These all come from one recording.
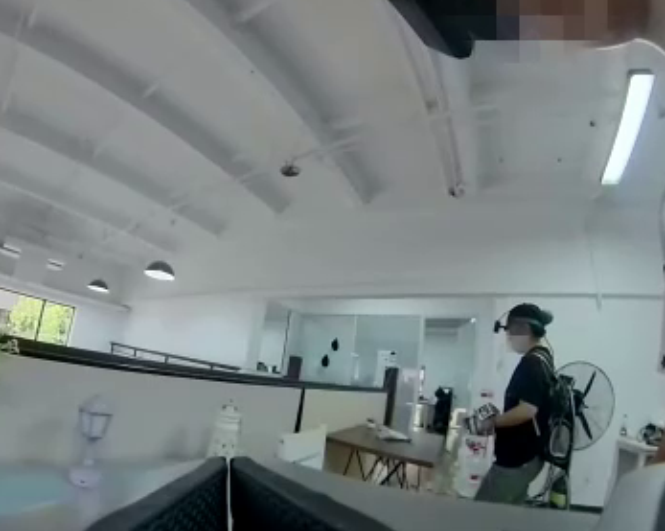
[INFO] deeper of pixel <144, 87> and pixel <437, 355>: pixel <437, 355>
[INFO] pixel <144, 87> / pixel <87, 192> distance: 2.40 meters
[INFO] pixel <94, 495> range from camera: 0.29 meters
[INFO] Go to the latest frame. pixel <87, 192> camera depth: 3.58 meters
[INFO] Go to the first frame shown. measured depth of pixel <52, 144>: 2.52 meters
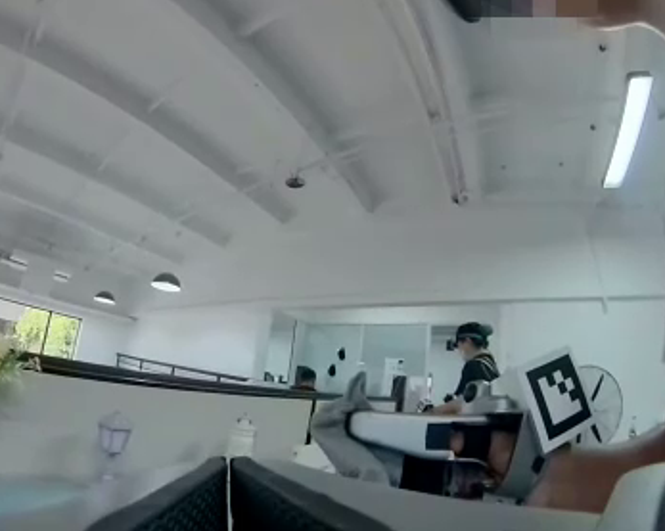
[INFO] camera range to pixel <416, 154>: 3.45 meters
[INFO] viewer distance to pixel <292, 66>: 2.45 meters
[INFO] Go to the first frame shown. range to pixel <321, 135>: 3.21 meters
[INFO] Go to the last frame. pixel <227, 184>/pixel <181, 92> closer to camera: pixel <181, 92>
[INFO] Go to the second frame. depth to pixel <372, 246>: 4.39 meters
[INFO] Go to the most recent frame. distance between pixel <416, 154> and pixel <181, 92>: 2.63 meters
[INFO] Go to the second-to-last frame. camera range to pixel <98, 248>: 4.48 meters
